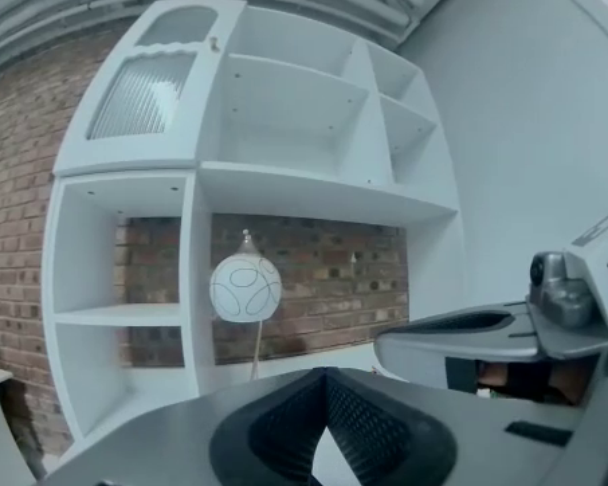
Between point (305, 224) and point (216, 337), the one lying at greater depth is point (305, 224).
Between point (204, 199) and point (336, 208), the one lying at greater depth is point (336, 208).
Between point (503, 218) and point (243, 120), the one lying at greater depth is point (243, 120).
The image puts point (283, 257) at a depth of 655 mm.
